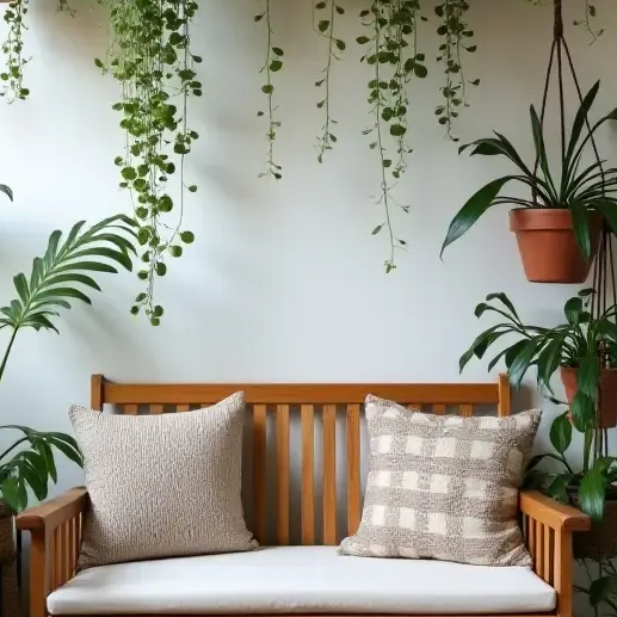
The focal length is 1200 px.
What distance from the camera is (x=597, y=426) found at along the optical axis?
9.72ft

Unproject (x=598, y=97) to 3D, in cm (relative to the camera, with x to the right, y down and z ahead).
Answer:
(81, -59, 332)

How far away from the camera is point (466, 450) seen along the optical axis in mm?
2982

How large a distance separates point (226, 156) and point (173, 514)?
991mm

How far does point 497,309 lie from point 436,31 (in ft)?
2.58

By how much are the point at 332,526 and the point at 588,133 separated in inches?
50.4

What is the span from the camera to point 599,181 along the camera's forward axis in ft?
10.9

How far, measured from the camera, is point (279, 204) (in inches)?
130

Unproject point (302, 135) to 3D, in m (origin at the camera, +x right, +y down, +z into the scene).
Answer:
(-0.02, -0.48, 3.31)

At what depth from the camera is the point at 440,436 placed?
302 centimetres

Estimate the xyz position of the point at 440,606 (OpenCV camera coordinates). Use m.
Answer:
(0.29, 0.66, 2.67)

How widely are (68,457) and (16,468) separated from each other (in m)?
0.20

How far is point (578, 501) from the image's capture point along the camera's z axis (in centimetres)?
302

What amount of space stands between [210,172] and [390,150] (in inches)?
19.8

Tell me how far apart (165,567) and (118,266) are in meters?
0.86

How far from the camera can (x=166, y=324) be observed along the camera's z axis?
10.9 ft

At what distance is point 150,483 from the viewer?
3.00 metres

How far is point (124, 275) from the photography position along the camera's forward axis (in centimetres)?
330
